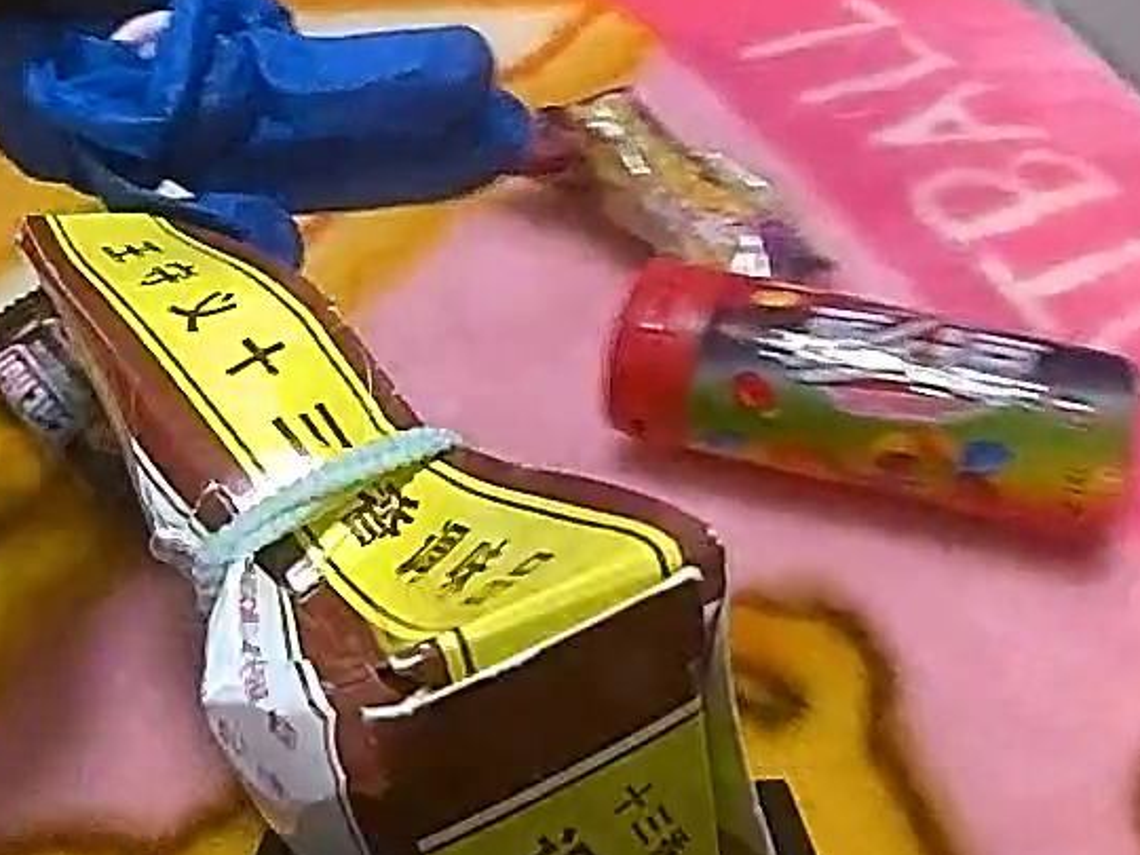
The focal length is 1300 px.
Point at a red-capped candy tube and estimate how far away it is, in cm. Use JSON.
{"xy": [887, 402], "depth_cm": 20.6}
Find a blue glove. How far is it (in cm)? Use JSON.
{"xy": [296, 106], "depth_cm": 16.4}
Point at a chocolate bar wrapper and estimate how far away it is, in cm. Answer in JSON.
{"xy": [22, 381], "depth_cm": 24.7}
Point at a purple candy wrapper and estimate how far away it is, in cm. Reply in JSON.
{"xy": [676, 180], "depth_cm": 25.7}
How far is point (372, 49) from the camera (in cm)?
16.6
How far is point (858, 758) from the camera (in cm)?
18.7
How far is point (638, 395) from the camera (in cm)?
22.2
